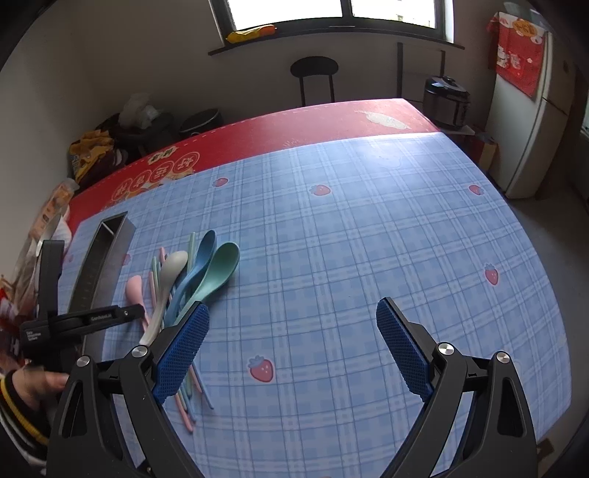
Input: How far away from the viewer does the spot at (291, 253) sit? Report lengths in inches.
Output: around 11 in
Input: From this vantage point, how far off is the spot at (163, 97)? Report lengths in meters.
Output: around 0.93 m
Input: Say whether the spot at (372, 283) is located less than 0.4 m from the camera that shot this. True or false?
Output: true
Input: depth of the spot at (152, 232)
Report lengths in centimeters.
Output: around 34 cm
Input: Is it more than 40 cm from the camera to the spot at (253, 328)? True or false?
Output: false
